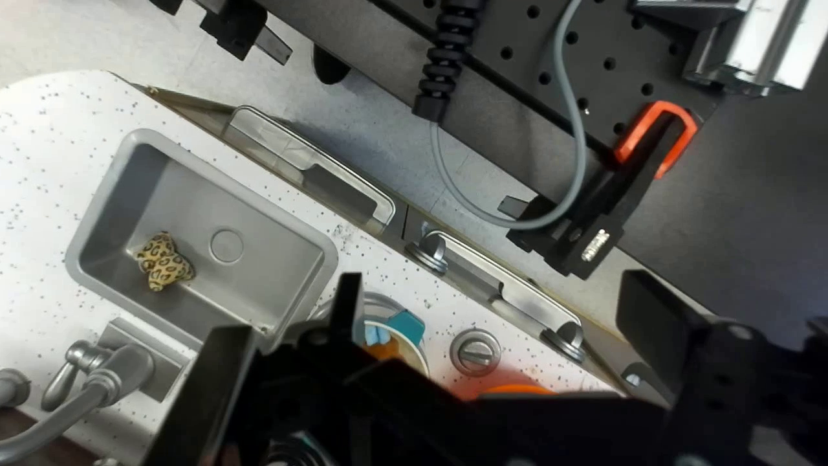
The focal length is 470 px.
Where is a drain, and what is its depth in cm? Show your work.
Location: (225, 243)
Edge pixels: (209, 246), (242, 246)
Apparent span = 242 - 209 = 33 px
Actual span ≈ 4.0 cm
Distance = focal length * actual span / apparent span = 470 * 4.0 / 33 = 57.0 cm
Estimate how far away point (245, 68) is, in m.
1.02
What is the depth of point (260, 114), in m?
0.61
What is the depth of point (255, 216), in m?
0.56
